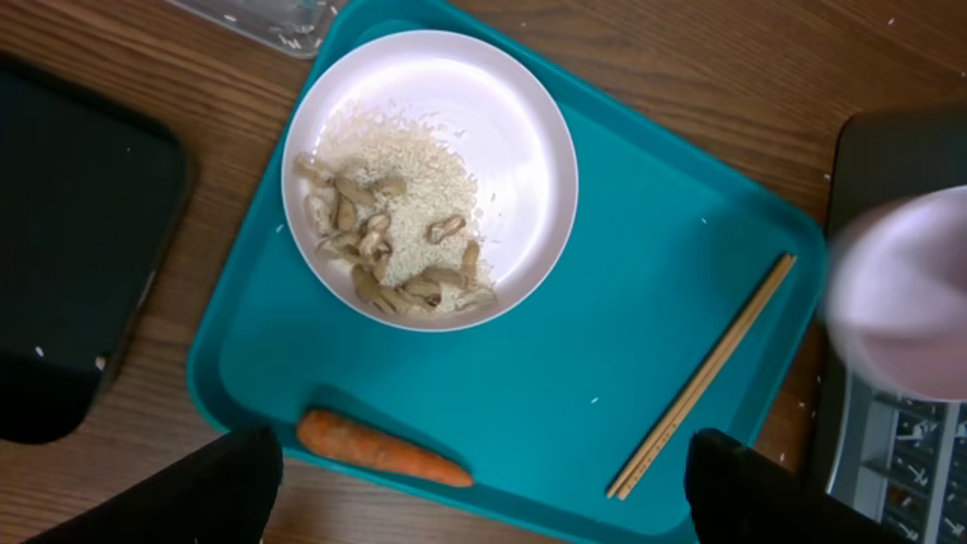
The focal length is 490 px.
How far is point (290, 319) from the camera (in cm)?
31.6
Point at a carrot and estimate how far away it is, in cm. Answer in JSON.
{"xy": [337, 438], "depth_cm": 30.5}
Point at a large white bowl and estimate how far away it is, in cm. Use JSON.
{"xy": [428, 70], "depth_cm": 30.8}
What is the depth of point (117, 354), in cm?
29.0
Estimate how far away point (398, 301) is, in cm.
31.1
